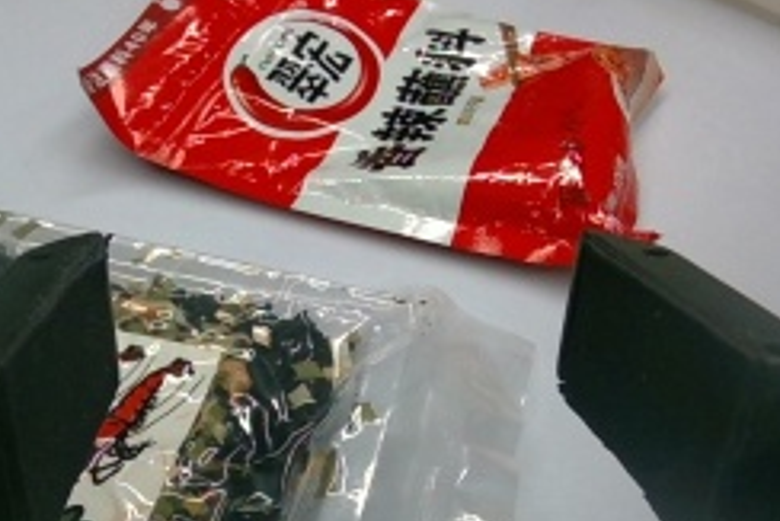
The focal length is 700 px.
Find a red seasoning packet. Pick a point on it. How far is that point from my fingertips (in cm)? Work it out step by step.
Where the fingertips would meet: at (327, 280), depth ~ 10.8 cm
Red seasoning packet: at (375, 110), depth ~ 28.8 cm
Ahead = object depth - fingertip depth = 28.8 - 10.8 = 18.0 cm
Right of the fingertips ~ 2.8 cm
Down from the fingertips ~ -7.9 cm
Straight-line distance = sqrt(ahead**2 + right**2 + down**2) = sqrt(18.0**2 + 2.8**2 + (-7.9)**2) = 19.9 cm
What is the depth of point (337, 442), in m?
0.178
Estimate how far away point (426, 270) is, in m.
0.236
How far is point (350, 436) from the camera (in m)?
0.180
